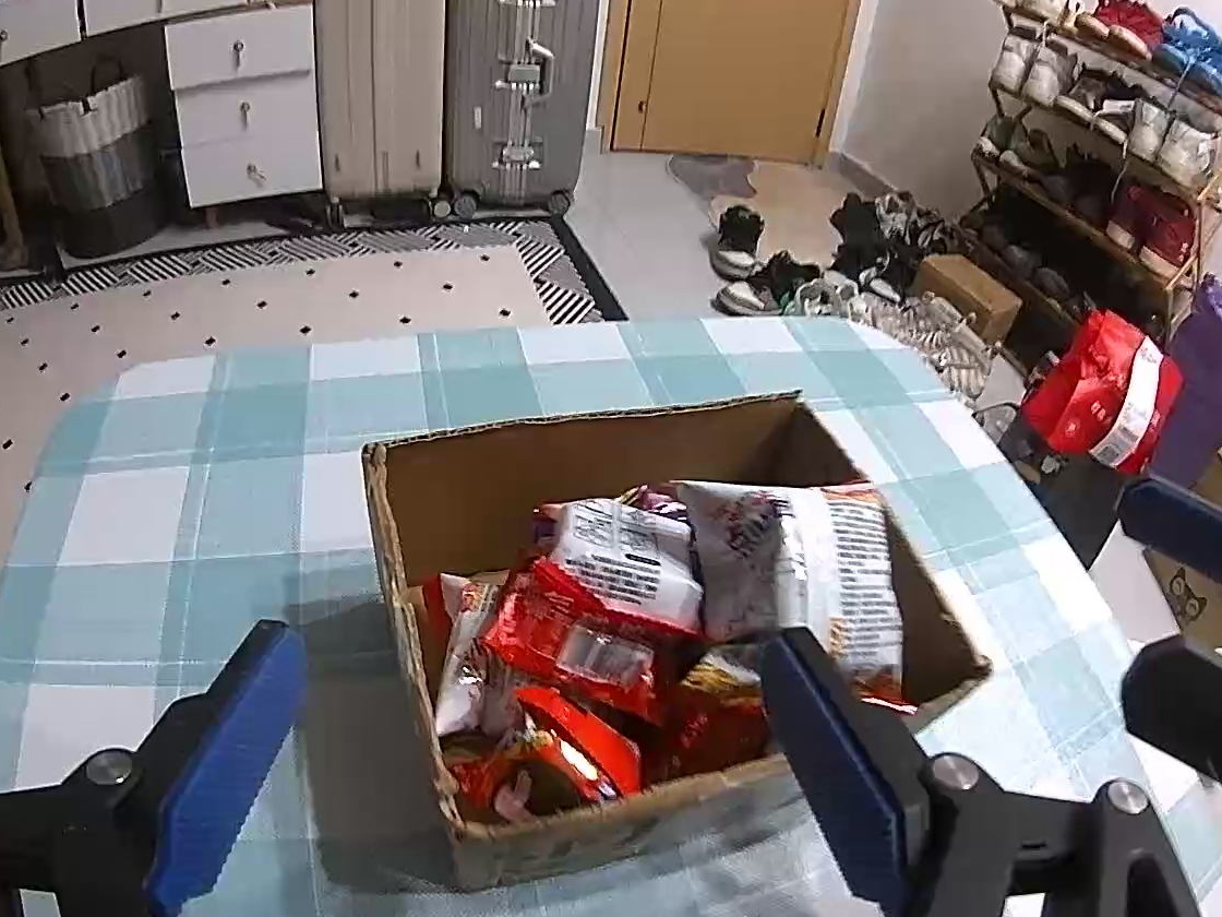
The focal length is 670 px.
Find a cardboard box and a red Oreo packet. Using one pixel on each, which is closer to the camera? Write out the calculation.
Cardboard box: pixel (990, 308), depth ~ 123.7 cm
Red Oreo packet: pixel (553, 629), depth ~ 22.6 cm
Depths: 22.6 < 123.7
Answer: red Oreo packet
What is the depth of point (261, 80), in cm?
127.2
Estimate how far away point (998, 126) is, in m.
1.241
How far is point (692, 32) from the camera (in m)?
1.850
